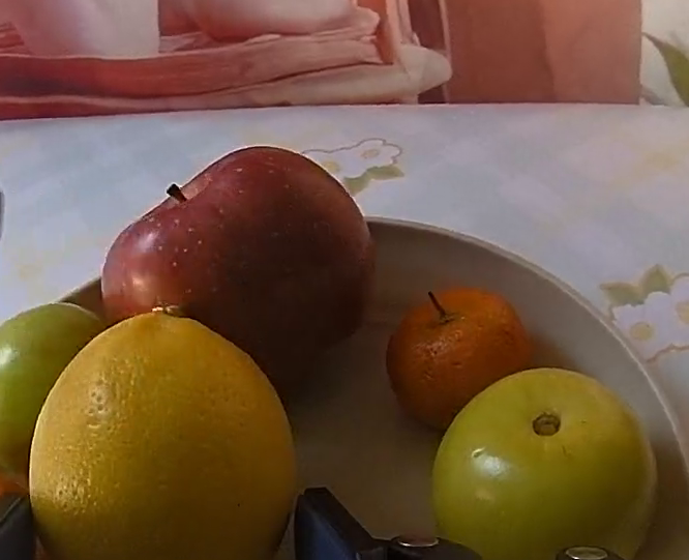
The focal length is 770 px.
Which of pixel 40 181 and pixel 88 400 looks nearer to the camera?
pixel 88 400

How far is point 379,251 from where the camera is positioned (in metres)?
0.22

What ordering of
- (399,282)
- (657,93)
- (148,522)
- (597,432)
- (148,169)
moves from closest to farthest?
(148,522)
(597,432)
(399,282)
(148,169)
(657,93)

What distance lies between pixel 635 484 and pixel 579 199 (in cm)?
14.4

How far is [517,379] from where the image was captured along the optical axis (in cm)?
15.5

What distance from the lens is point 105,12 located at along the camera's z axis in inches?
17.00

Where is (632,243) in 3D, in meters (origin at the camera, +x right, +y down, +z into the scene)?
(0.095, -0.012, 0.240)

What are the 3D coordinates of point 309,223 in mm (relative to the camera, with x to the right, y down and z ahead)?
(-8, -13, 178)

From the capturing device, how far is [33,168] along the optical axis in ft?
1.10

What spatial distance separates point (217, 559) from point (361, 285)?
84 mm

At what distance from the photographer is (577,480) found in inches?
5.31

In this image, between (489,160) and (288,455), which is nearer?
(288,455)

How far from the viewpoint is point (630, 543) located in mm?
136

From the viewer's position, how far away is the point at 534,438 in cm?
14.2

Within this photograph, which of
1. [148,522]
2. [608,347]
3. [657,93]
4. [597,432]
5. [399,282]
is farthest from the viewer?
[657,93]

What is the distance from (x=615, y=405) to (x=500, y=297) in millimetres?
51

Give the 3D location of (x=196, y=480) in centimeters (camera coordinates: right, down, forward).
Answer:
(-2.3, 3.2, 12.0)

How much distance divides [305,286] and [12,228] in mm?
179

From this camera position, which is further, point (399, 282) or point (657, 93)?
point (657, 93)

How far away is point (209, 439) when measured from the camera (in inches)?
4.82

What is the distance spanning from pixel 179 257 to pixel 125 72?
326 millimetres

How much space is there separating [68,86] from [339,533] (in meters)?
0.45

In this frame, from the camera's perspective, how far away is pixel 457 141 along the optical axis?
0.30 meters
